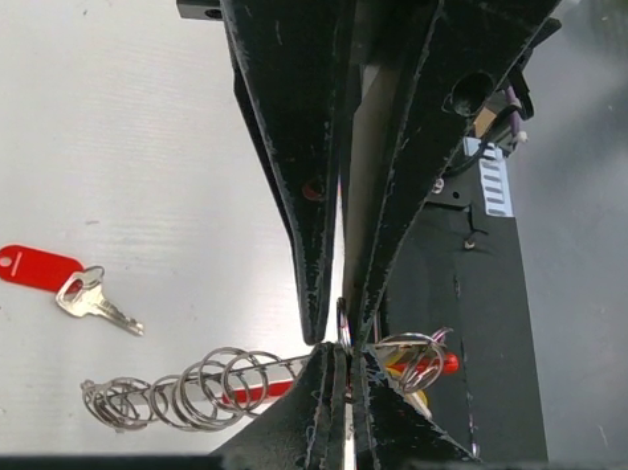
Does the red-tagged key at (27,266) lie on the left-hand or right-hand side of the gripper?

left

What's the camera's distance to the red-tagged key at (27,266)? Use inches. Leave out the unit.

13.1

